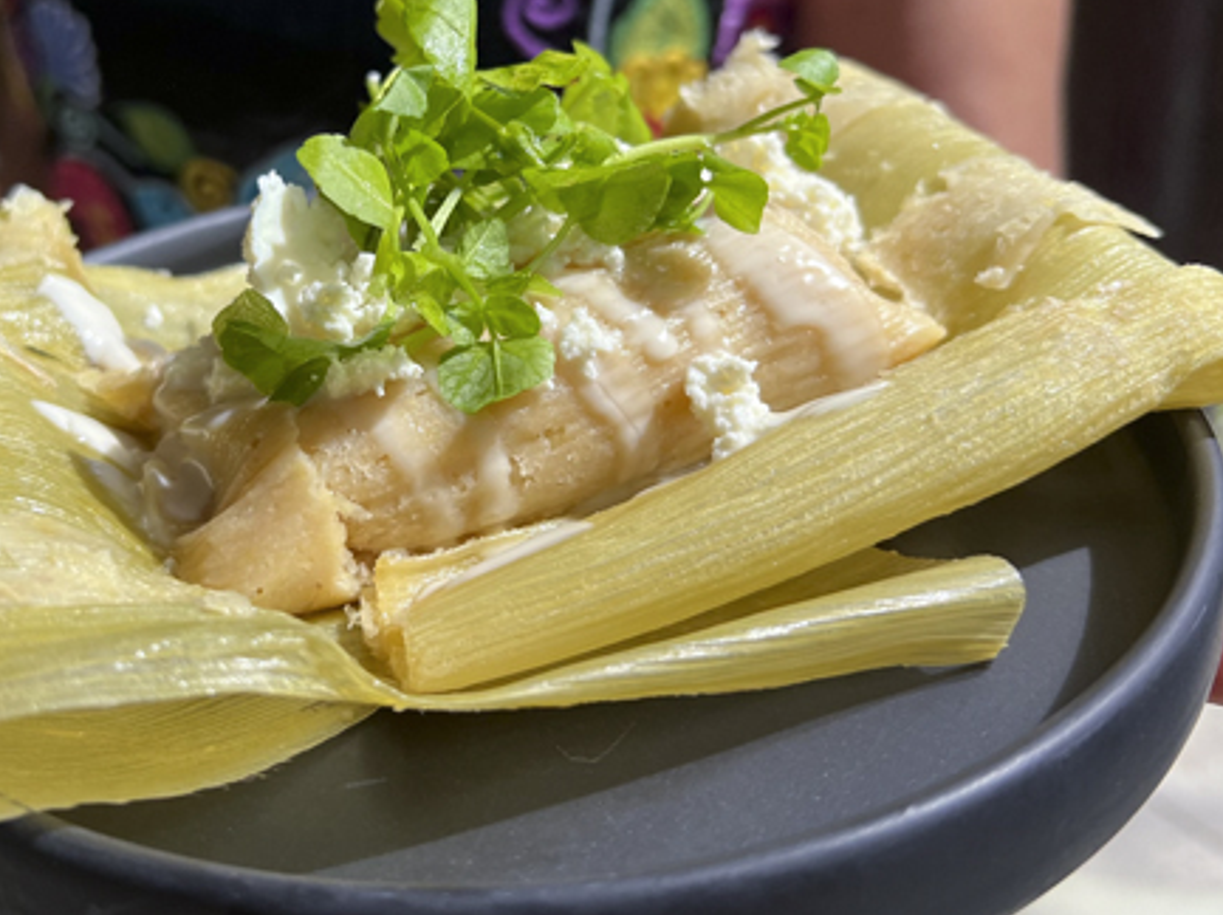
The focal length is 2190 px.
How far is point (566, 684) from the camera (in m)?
0.309
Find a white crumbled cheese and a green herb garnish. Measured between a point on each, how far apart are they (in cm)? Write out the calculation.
White crumbled cheese: pixel (309, 264), depth ~ 34.3 cm
Green herb garnish: pixel (492, 179), depth ~ 35.0 cm
Gap across the image ~ 3.2 cm
Depth gap = 35.0 - 34.3 = 0.7 cm
Total distance = sqrt(gap across the image**2 + depth gap**2) = sqrt(3.2**2 + 0.7**2) = 3.3 cm
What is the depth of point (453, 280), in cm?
33.6
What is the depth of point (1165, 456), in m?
0.343
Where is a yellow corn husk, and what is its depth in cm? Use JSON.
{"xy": [165, 656], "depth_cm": 29.9}
